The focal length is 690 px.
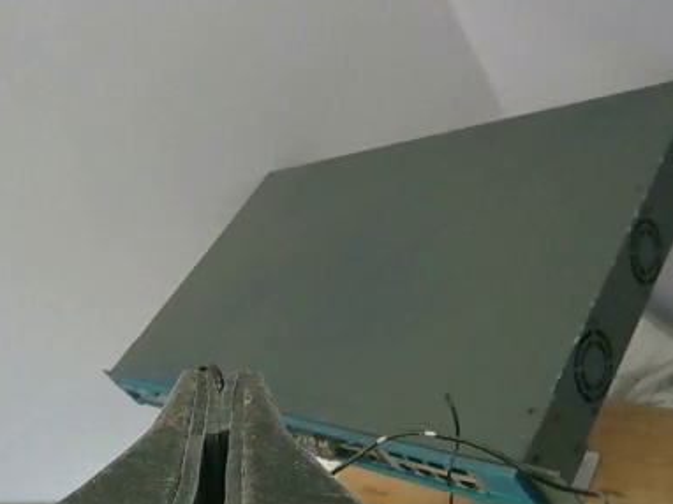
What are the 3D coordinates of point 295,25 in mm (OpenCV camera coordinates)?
(-44, -229, 716)

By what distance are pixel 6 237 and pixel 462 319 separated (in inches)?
20.46

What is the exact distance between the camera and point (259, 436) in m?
0.100

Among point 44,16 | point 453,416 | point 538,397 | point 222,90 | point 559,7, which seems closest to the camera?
point 538,397

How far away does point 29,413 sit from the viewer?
790 millimetres

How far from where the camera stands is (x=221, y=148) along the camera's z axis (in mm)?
743

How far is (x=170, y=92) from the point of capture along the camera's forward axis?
70.3cm

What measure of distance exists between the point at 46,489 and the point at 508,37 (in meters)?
0.749

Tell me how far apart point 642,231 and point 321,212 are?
293mm

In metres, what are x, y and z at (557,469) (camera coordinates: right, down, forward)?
(0.100, 0.099, 0.320)

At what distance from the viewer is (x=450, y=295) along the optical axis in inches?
16.99

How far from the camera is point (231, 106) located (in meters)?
0.729

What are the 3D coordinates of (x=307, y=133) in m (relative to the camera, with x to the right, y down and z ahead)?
(-0.033, -0.129, 0.766)

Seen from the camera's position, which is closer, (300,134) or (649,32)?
(649,32)

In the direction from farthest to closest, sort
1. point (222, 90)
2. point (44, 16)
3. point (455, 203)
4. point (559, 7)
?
point (222, 90)
point (44, 16)
point (559, 7)
point (455, 203)

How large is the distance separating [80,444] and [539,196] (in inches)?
25.45

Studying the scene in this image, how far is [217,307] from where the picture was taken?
60.5 cm

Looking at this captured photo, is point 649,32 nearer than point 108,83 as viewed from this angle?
Yes

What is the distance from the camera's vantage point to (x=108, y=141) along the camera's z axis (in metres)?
0.702

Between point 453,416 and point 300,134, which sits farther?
point 300,134

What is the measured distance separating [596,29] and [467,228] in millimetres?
183

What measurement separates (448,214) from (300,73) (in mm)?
309

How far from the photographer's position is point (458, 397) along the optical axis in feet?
1.189
